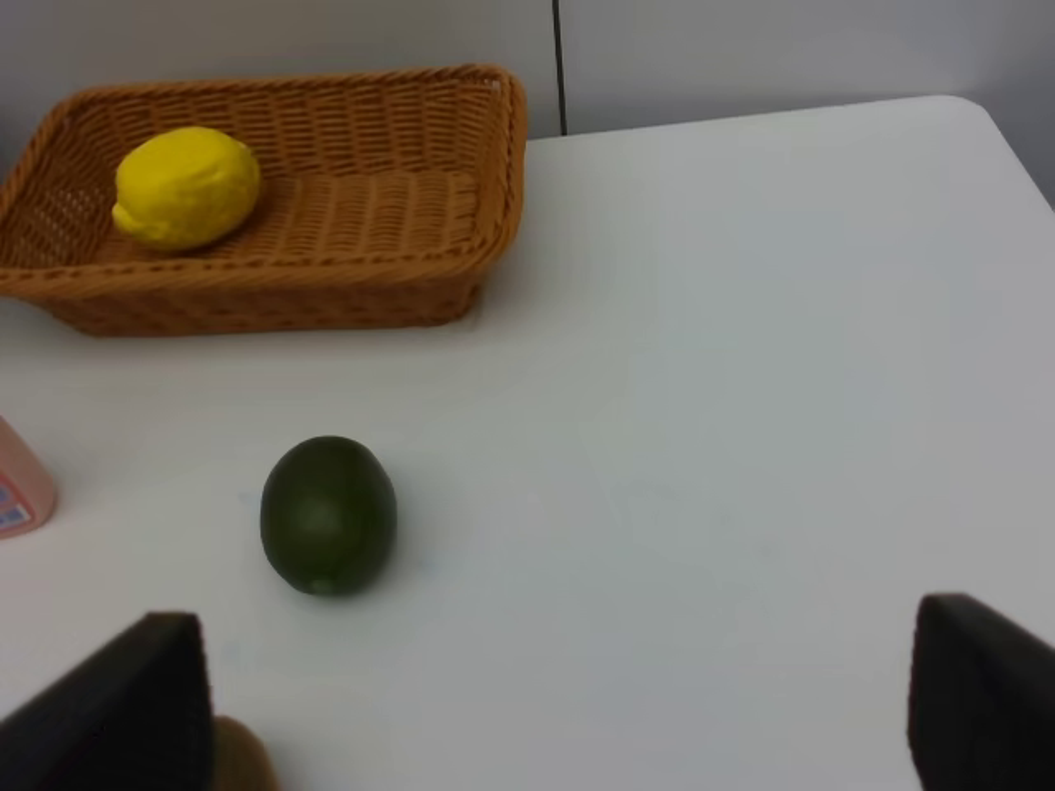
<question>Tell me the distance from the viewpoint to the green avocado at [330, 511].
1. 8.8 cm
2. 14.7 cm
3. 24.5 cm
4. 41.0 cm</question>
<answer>4</answer>
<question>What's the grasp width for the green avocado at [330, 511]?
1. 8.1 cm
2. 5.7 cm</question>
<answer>2</answer>
